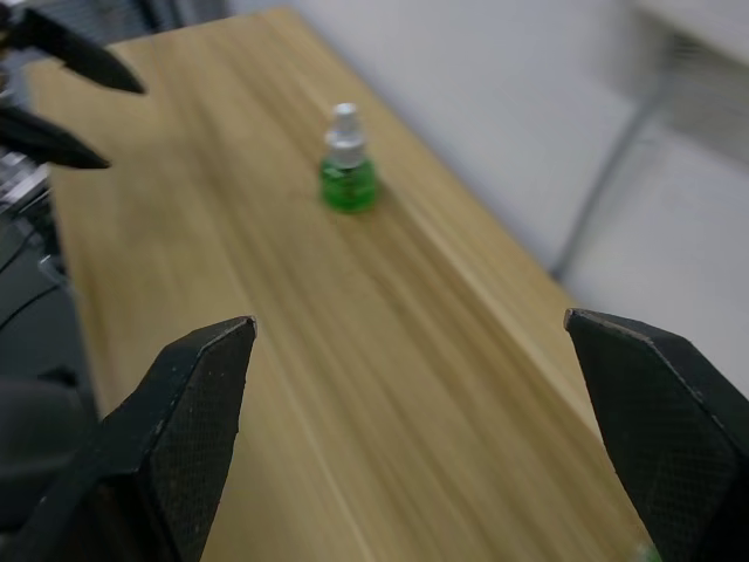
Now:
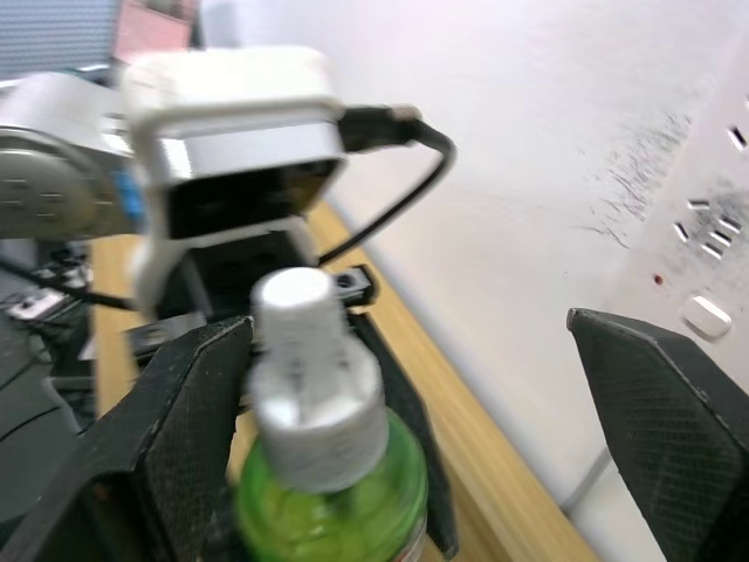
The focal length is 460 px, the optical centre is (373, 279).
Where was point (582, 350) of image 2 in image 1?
on the gripper
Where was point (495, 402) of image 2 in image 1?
[481, 184]
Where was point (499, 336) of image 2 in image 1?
[481, 105]
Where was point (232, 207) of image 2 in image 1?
out of view
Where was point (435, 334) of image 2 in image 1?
[416, 130]
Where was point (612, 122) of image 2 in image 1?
out of view
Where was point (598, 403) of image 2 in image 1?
on the gripper
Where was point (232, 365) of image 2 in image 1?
on the gripper
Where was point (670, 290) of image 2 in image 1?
out of view
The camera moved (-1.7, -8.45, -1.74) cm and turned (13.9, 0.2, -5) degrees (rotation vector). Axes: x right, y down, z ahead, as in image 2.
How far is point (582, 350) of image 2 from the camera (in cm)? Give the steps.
Match in image 1: it moves with the camera, so can't triangulate
Estimated depth: about 10.0 cm
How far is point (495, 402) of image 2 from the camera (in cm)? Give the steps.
Match in image 1: (481, 184)
Lens distortion: small
Corrected for the turn = (481, 184) rotated by (-13.9, -0.2, 5) degrees = (480, 306)
Parallax in y = 306 - 402 = -96 px
Pixels from centre = 306 - 279 = 27 px
Depth = (focal length * move down - pixels from centre * move ahead) / parallax = (460 * (-8.45) - 27 * (-1.74)) / (-96) = (-3887 - (-46.98)) / (-96) = -3840.02 / (-96) = 40.0 cm
